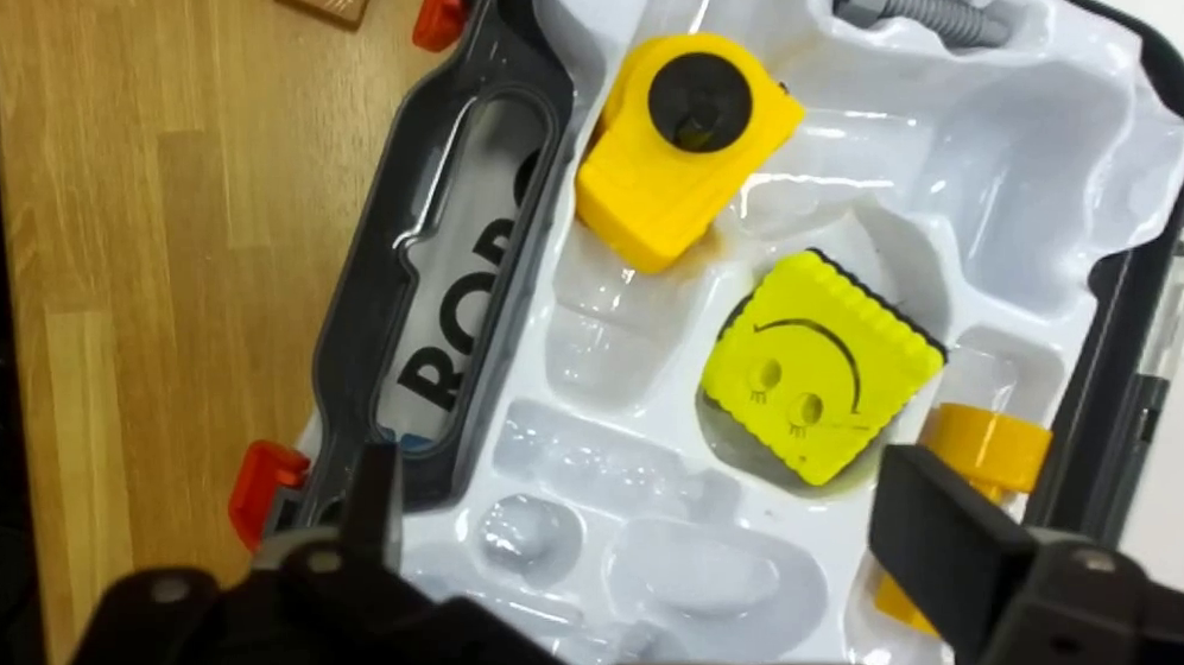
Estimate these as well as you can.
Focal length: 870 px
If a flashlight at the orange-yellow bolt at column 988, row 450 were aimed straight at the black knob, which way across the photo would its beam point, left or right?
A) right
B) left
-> B
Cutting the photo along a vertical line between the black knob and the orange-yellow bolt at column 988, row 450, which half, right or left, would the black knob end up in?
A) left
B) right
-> A
